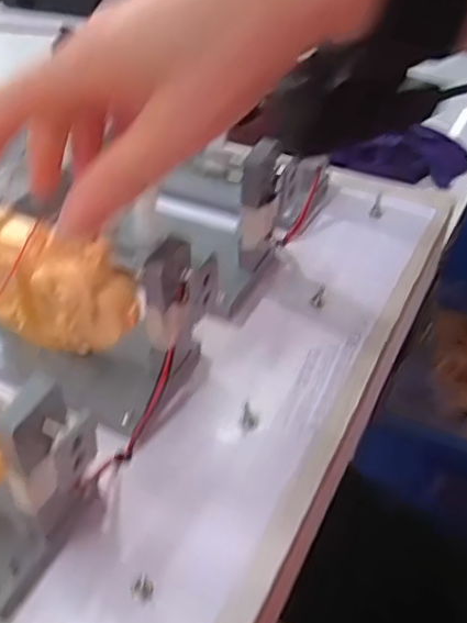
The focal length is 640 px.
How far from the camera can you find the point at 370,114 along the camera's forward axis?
294mm

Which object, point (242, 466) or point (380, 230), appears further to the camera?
point (380, 230)

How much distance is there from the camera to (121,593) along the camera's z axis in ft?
0.836

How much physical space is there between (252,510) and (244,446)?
31 millimetres

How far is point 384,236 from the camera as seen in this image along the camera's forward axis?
44.8cm

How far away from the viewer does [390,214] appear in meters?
0.461

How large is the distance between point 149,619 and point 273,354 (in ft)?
0.513

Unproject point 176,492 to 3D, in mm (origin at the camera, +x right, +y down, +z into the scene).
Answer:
(-27, 83, 295)

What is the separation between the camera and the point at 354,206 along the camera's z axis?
0.466 metres

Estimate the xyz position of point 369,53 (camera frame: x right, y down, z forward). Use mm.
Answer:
(53, -102, 265)

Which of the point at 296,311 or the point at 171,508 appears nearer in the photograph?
the point at 171,508

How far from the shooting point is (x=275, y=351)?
0.363 metres

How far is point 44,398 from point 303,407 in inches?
5.89

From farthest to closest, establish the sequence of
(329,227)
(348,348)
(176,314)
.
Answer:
(329,227) > (348,348) > (176,314)

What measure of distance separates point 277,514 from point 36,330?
5.93 inches

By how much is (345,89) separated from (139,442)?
0.603ft

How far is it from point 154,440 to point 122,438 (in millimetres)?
16

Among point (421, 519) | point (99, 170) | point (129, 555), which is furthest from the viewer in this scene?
point (421, 519)

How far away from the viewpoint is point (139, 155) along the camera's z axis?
0.242m

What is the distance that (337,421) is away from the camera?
1.084ft

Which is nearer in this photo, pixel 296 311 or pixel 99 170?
pixel 99 170

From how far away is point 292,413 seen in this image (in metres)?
0.329

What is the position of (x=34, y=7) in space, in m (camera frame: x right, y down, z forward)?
(-0.321, -0.491, 1.003)
